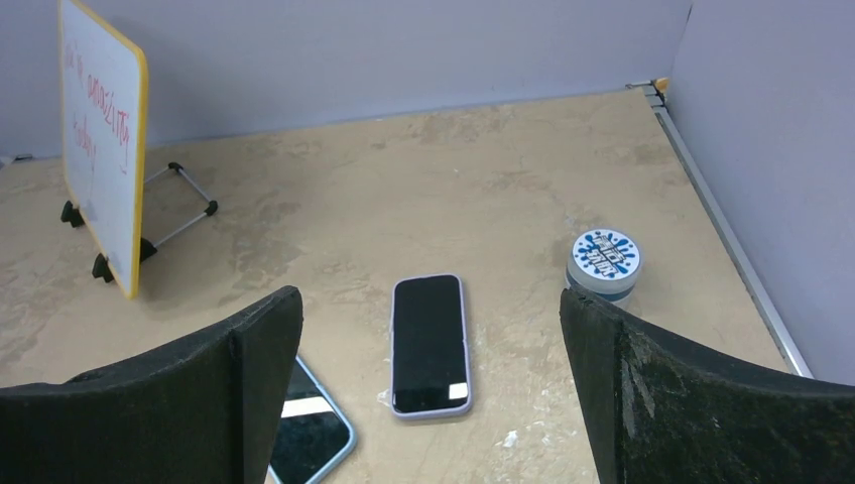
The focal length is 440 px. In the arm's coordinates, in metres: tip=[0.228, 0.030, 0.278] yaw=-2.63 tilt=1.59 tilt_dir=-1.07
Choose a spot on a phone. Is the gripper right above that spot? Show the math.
Phone: at (432, 380)
Spot straight below the gripper: (483, 480)
Error right in the picture ~ -0.041 m
Error up in the picture ~ 0.082 m
Picture right, in the arm's axes = (cos(yaw), sin(yaw)) = (cos(-2.63), sin(-2.63)) = (-0.872, -0.490)
Picture up, in the arm's axes = (-sin(yaw), cos(yaw)) = (0.490, -0.872)
Move = error right * picture right + error up * picture up = -0.041 * (-0.872, -0.490) + 0.082 * (0.490, -0.872) = (0.076, -0.051) m
Goal = tip + move = (0.228, 0.030) + (0.076, -0.051) = (0.304, -0.021) m
Distance to move = sqrt(0.076**2 + (-0.051)**2) = 0.092 m
Lined up (within 0.02 m)? 0.092 >= 0.02, so no
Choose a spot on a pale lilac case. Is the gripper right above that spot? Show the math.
Pale lilac case: at (450, 412)
Spot straight below the gripper: (483, 480)
Error right in the picture ~ -0.026 m
Error up in the picture ~ 0.052 m
Picture right, in the arm's axes = (cos(yaw), sin(yaw)) = (cos(-2.63), sin(-2.63)) = (-0.872, -0.490)
Picture up, in the arm's axes = (-sin(yaw), cos(yaw)) = (0.490, -0.872)
Move = error right * picture right + error up * picture up = -0.026 * (-0.872, -0.490) + 0.052 * (0.490, -0.872) = (0.048, -0.033) m
Goal = tip + move = (0.228, 0.030) + (0.048, -0.033) = (0.276, -0.003) m
Distance to move = sqrt(0.048**2 + (-0.033)**2) = 0.058 m
Lined up (within 0.02 m)? 0.058 >= 0.02, so no
